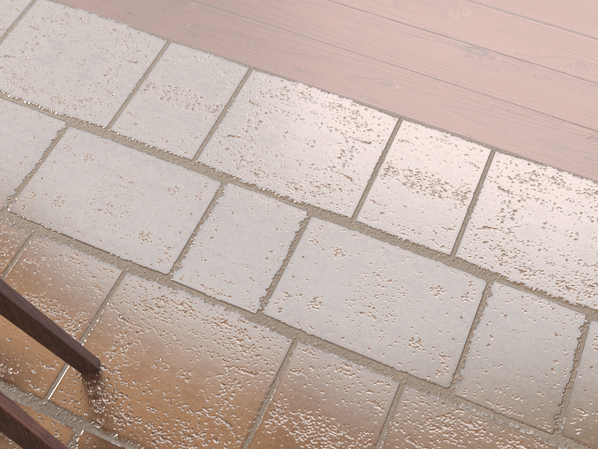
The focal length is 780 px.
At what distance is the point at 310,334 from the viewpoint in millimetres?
2071

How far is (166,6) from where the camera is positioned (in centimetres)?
271

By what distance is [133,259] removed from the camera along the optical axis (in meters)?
2.19

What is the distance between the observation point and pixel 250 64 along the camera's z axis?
2.57 meters

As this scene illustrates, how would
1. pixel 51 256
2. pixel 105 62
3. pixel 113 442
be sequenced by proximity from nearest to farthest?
pixel 113 442, pixel 51 256, pixel 105 62

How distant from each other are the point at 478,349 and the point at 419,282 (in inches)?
9.6

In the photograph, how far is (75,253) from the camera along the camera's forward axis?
2.20 m

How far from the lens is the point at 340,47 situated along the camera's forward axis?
8.57 ft

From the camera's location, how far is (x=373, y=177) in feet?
7.67

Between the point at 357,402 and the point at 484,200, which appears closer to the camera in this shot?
the point at 357,402

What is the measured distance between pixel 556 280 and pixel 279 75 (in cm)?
108

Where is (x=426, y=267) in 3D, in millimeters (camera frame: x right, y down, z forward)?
(355, 120, 2179)

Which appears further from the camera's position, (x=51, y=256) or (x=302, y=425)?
(x=51, y=256)

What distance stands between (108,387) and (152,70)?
1078 millimetres

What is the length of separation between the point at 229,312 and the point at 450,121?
932 mm

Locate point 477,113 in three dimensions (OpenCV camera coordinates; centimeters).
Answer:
(56, -35, 247)

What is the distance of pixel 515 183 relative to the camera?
2.33 meters

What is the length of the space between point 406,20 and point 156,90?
88 centimetres

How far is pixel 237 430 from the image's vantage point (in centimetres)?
193

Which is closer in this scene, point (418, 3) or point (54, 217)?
point (54, 217)

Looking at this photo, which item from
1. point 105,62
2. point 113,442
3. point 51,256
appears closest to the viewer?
point 113,442

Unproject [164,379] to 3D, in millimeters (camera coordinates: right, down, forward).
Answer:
(-347, 401, 2001)

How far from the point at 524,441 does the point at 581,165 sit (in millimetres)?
891
